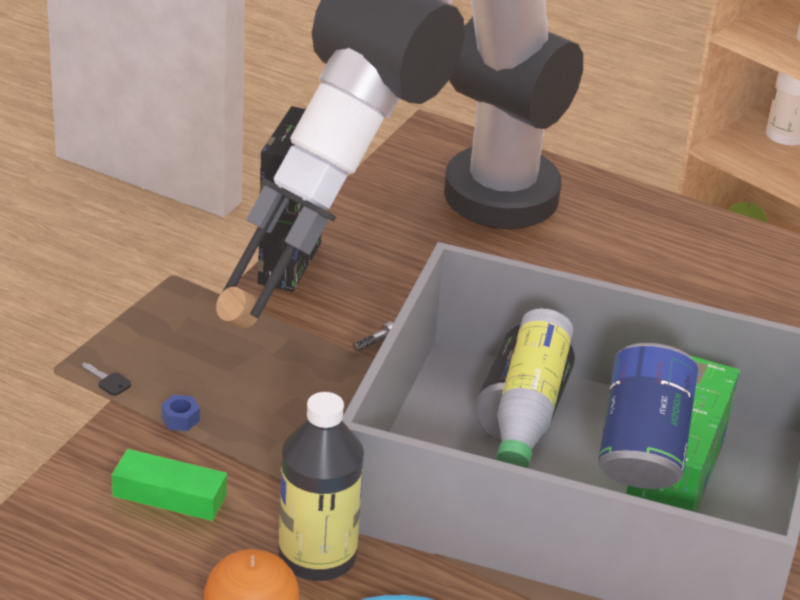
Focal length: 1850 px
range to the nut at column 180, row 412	1.78 metres.
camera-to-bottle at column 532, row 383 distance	1.67 metres.
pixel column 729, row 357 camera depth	1.79 metres.
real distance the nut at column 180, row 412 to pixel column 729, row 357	0.53 metres.
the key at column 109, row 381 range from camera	1.81 metres.
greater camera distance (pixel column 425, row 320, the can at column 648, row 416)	Pixel column 425, row 320.
